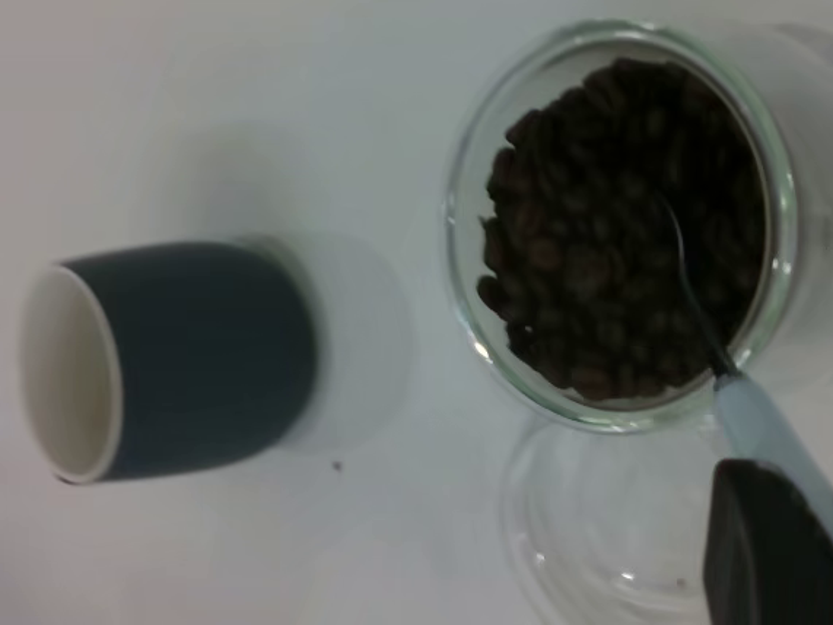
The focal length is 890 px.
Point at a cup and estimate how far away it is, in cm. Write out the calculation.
Location: (167, 355)
Endpoints: (153, 247), (180, 472)
Size in pixels = √((180 − 153)² + (472 − 247)²) = 227 px
Real size ≈ 8.6 cm
Distance = focal length × real size / size in pixels = 890 × 8.6 / 227 = 33.7 cm
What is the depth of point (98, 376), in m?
0.343
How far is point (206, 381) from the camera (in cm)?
32.0
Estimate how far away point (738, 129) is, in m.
0.174
